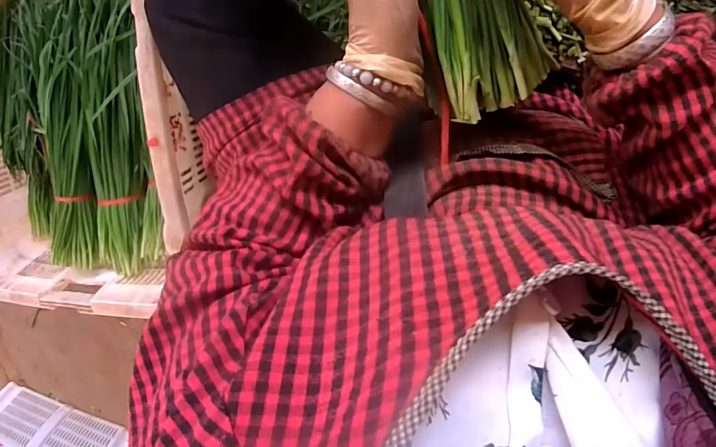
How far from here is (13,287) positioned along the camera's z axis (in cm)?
56.4

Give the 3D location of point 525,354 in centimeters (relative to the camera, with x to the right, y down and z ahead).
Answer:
(7.4, 6.1, 18.9)

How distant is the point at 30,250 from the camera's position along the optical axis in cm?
68.7

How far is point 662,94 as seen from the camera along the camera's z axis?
0.696ft

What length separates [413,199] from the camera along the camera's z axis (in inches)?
12.52

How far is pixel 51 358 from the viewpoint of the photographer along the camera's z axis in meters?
1.135

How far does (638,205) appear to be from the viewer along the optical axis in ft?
1.000

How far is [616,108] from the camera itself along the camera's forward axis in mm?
240

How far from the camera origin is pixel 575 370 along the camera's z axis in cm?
17.9

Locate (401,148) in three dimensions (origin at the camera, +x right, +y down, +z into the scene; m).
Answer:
(0.036, -0.061, 0.368)

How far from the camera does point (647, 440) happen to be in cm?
14.6

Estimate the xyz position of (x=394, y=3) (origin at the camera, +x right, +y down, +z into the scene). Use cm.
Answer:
(2.3, -14.1, 26.7)

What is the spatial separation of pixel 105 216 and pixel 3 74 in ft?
1.176

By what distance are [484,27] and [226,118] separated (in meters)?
0.243
